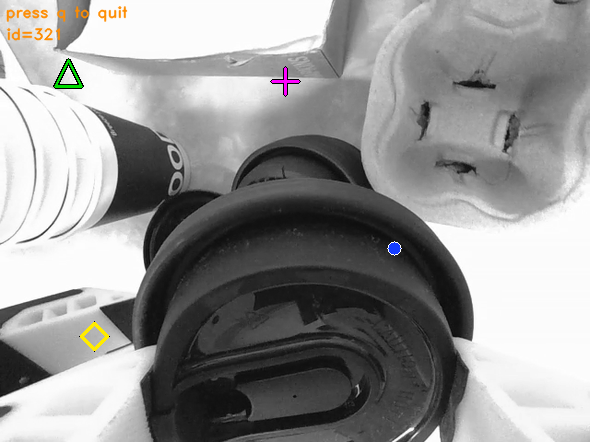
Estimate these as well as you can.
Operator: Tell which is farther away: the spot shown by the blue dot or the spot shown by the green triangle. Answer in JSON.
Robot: {"answer": "spot shown by the green triangle"}
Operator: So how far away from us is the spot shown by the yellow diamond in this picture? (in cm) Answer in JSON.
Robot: {"answer_cm": 17.6}
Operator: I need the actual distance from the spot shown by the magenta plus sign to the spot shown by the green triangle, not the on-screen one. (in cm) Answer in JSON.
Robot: {"answer_cm": 20.7}
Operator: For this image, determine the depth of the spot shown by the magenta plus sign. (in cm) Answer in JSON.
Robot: {"answer_cm": 26.5}
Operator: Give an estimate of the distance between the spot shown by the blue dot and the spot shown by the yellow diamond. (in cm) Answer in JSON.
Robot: {"answer_cm": 16.3}
